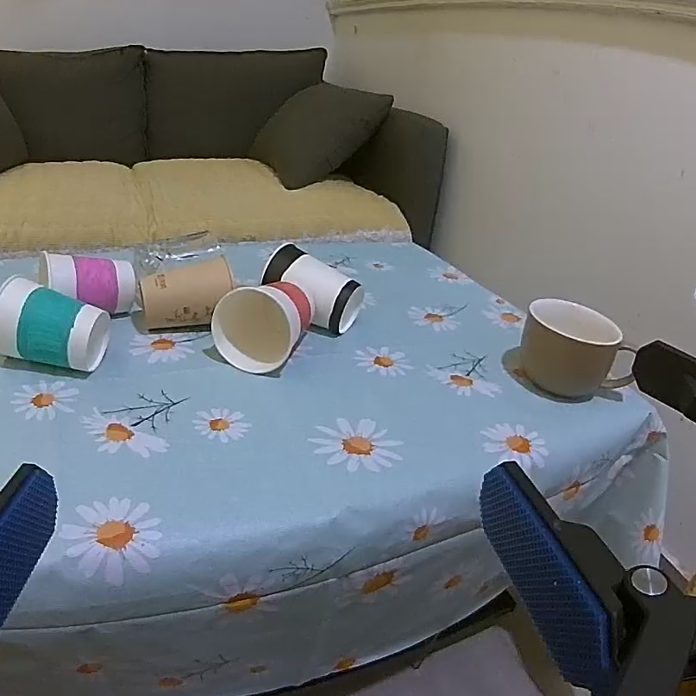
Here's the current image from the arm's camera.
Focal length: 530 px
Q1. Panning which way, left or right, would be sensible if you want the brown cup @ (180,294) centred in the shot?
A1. left

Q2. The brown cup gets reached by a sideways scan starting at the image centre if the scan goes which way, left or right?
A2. left

